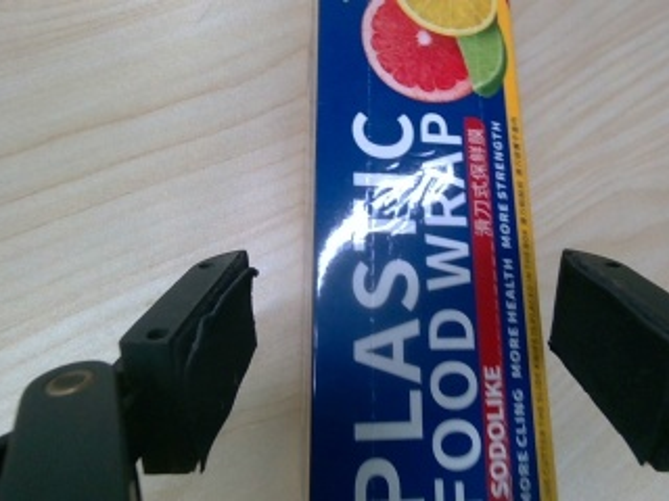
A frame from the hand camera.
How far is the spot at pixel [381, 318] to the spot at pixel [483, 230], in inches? The distance is about 1.6 inches.
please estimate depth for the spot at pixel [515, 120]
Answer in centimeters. About 14.0 centimeters from the camera.
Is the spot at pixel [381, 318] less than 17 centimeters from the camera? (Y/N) Y
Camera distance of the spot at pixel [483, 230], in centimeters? It's 12.9 centimeters away.
